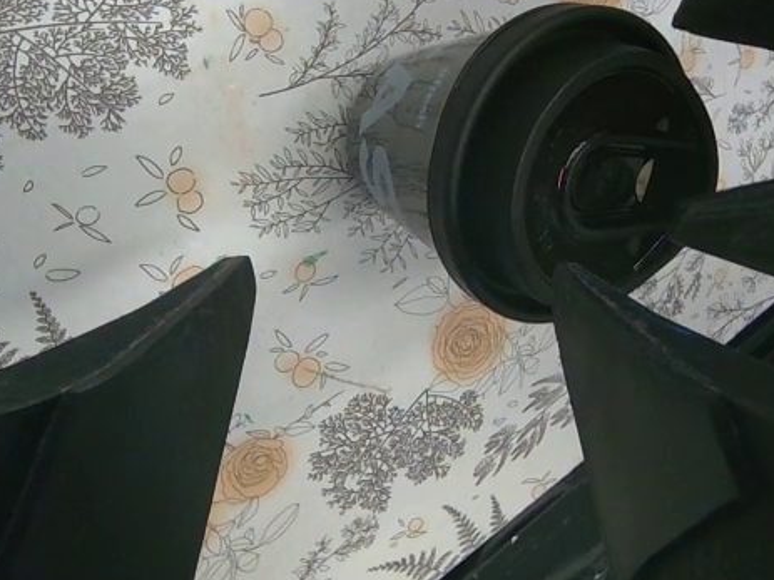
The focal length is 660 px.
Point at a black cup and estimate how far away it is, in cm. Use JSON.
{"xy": [540, 142], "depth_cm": 15.4}
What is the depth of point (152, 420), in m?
0.093
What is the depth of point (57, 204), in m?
0.209
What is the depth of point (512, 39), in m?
0.161
